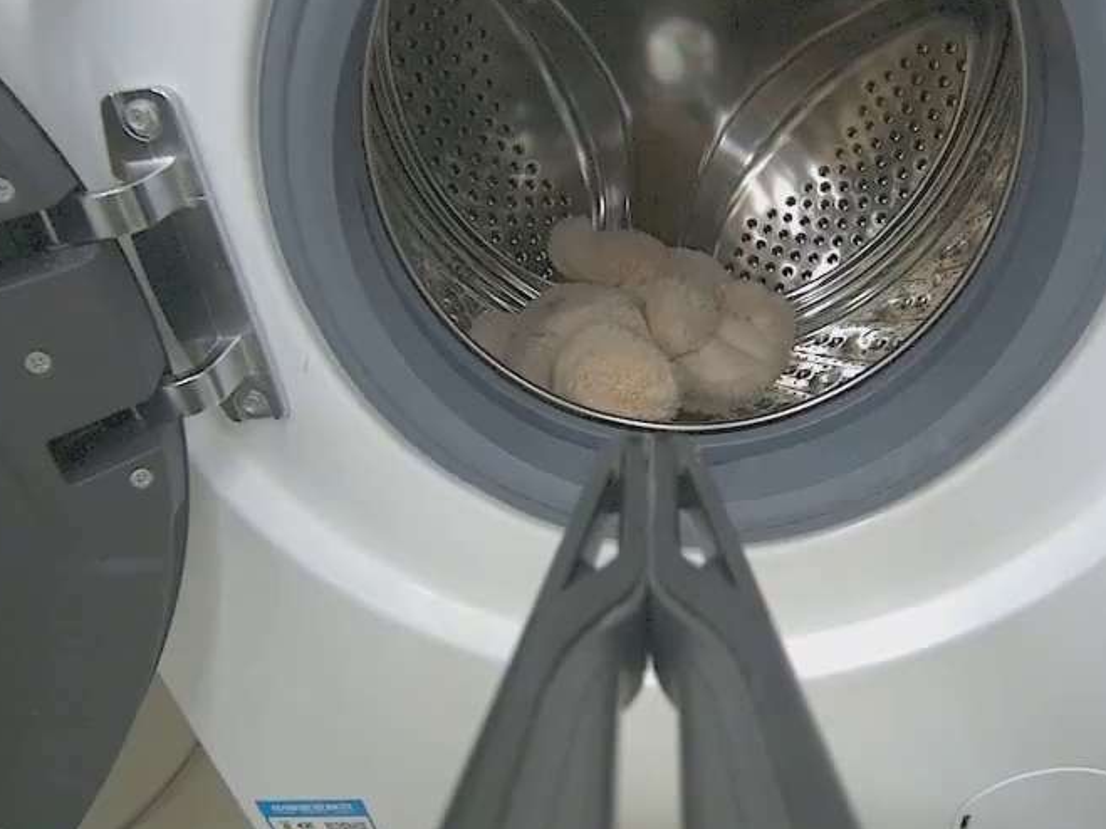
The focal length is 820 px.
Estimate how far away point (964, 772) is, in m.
0.474
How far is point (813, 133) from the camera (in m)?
0.684
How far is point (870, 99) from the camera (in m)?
0.668
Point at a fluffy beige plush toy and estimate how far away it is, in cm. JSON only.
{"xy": [601, 354], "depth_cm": 49.8}
